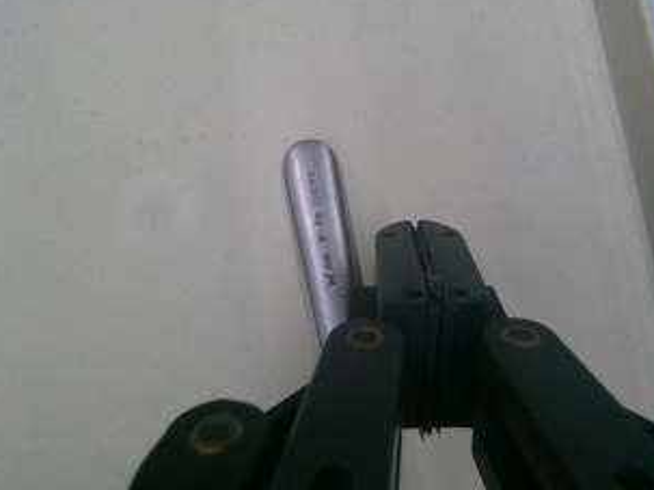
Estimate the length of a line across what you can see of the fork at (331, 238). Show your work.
True span: about 1.4 cm
Edge pixels: (298, 245), (351, 235)
Apparent span = sqrt((351 - 298)^2 + (245 - 235)^2) = 54 px
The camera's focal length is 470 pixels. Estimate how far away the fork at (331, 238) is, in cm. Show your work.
Depth = focal length * true span / apparent span = 470 * 1.4 / 54 = 12.2 cm
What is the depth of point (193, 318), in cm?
11.9
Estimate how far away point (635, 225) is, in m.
0.125
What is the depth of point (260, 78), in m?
0.129
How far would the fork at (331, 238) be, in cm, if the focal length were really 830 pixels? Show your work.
Depth = focal length * true span / apparent span = 830 * 1.4 / 54 = 21.5 cm
